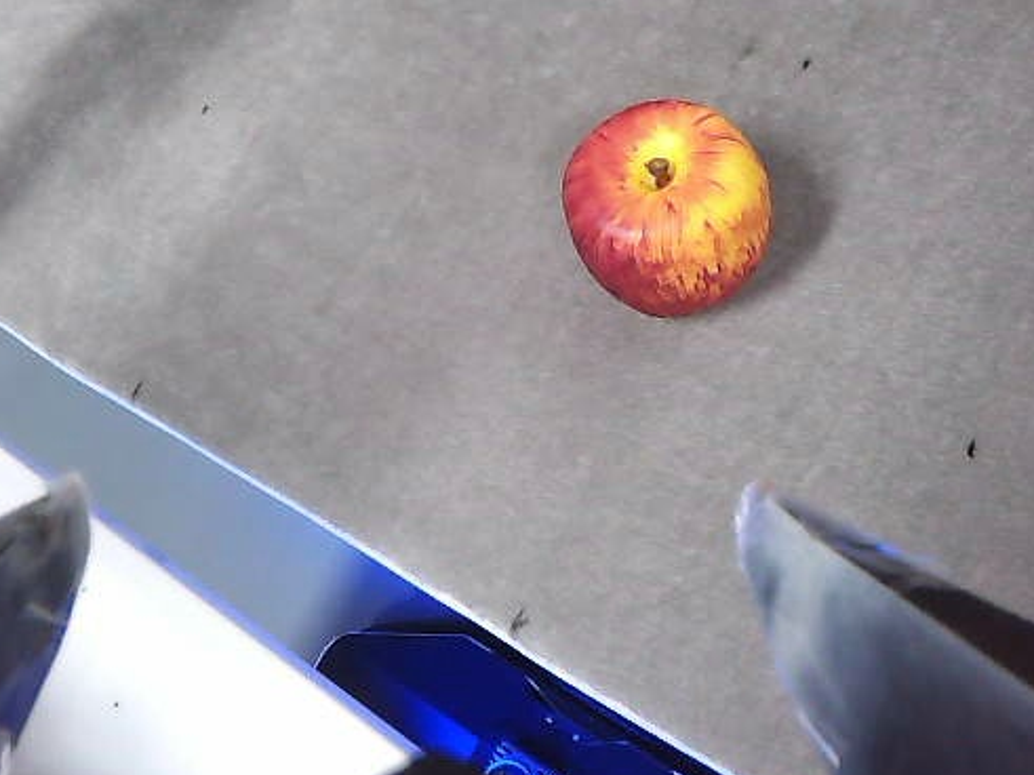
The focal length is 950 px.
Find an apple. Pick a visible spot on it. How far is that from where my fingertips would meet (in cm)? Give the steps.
Where the fingertips would meet: pixel (420, 510), depth ~ 13.4 cm
Apple: pixel (668, 205), depth ~ 31.2 cm
Forward = object depth - fingertip depth = 31.2 - 13.4 = 17.8 cm
Right of the fingertips ~ 8.1 cm
Down from the fingertips ~ -6.6 cm
Total distance = sqrt(forward**2 + right**2 + down**2) = sqrt(17.8**2 + 8.1**2 + (-6.6)**2) = 20.6 cm
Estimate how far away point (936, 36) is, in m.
0.366
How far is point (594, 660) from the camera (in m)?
0.331
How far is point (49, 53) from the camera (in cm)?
57.9
